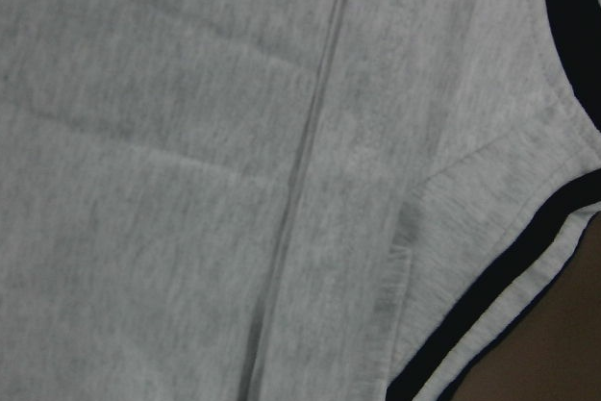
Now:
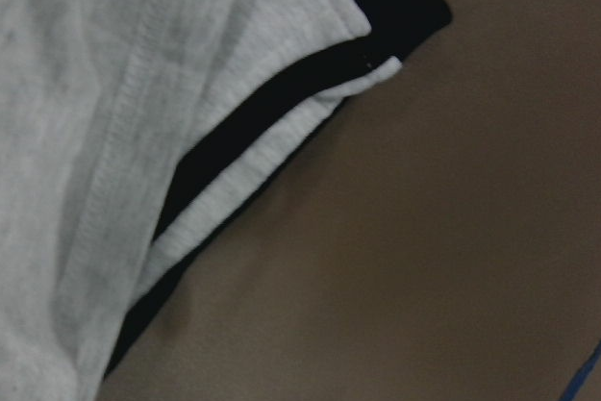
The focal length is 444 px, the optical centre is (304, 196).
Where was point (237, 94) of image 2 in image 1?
[522, 219]
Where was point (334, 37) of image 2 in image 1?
[590, 167]
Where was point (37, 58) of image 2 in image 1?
[389, 214]
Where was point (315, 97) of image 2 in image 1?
[578, 212]
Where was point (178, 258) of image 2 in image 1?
[474, 354]
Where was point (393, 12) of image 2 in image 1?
out of view
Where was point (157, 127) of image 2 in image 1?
[464, 252]
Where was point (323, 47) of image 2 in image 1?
[581, 175]
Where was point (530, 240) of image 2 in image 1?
out of view
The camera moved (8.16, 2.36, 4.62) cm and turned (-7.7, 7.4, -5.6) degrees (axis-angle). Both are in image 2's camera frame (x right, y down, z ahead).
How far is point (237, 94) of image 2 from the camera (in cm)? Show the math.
Same point in image 1: (522, 219)
Lens distortion: small
Without the rotation = (522, 219) rotated by (7.7, -7.4, 5.6) degrees = (454, 177)
Parallax in x = 454 - 237 = 217 px
Pixels from centre = 454 - 304 = 150 px
Depth = (focal length · move right - pixels from centre · move ahead) / parallax = (444 · 8.16 - 150 · 4.62) / 217 = (3623.04 - 693) / 217 = 2930.04 / 217 = 13.5 cm
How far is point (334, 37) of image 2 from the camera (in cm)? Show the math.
Same point in image 1: (590, 167)
Lens distortion: small
Without the rotation = (590, 167) rotated by (7.7, -7.4, 5.6) degrees = (522, 134)
Parallax in x = 522 - 334 = 188 px
Pixels from centre = 522 - 304 = 218 px
Depth = (focal length · move right - pixels from centre · move ahead) / parallax = (444 · 8.16 - 218 · 4.62) / 188 = (3623.04 - 1007.16) / 188 = 2615.88 / 188 = 13.9 cm
